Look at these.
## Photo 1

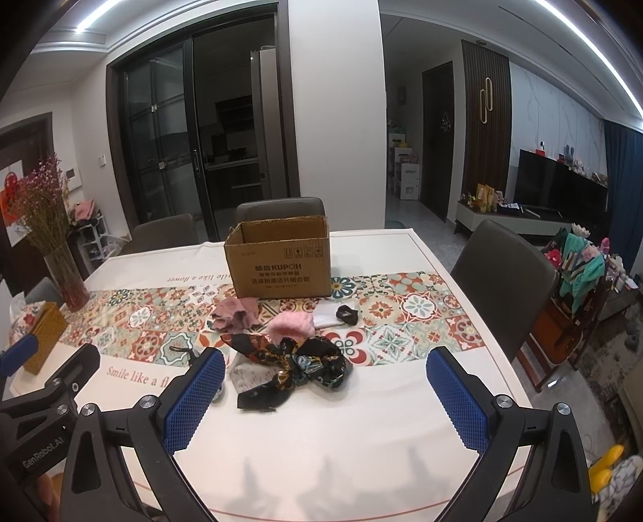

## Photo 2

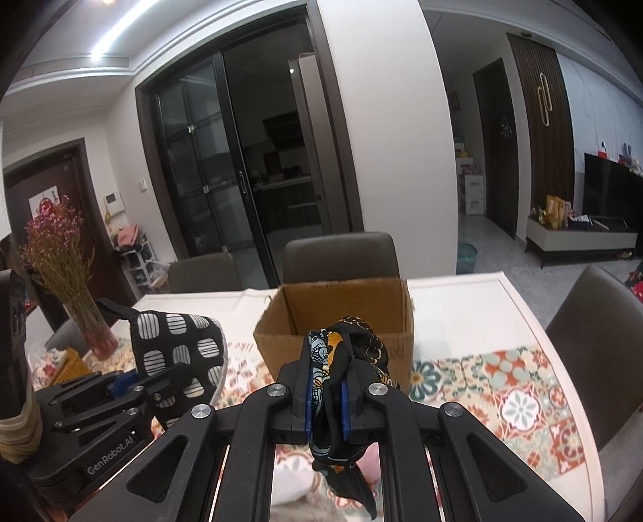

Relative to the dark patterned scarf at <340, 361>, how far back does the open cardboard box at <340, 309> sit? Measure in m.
0.367 m
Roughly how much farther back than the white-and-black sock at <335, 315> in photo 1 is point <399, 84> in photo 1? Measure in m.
2.671 m
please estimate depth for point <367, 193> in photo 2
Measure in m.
1.349 m
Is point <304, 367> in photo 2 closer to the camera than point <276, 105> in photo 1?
yes
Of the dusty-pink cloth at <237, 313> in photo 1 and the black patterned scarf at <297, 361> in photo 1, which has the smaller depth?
the black patterned scarf
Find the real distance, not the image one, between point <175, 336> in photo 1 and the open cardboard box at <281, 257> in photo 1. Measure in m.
0.307 m
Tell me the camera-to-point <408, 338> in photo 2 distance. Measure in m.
0.291 m
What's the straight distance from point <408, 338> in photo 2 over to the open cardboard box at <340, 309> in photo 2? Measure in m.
0.188 m
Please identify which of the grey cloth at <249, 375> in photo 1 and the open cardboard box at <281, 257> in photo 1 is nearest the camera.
the grey cloth
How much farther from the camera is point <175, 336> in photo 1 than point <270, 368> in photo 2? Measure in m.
0.104 m
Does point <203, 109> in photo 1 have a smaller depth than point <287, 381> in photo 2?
no
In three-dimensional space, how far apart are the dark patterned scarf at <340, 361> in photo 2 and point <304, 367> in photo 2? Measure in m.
0.015 m
